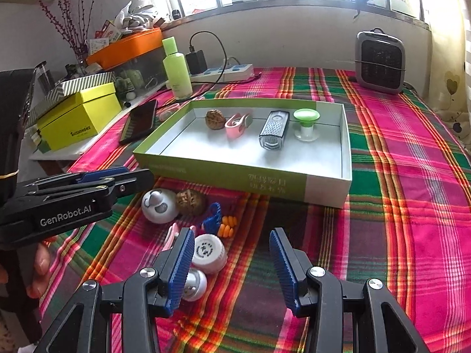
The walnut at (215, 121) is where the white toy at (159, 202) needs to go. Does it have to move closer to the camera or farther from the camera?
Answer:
farther
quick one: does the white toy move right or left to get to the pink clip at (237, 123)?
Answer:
right
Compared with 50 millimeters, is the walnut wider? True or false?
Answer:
false
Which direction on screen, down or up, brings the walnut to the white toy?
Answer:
down
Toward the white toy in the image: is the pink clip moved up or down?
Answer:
down
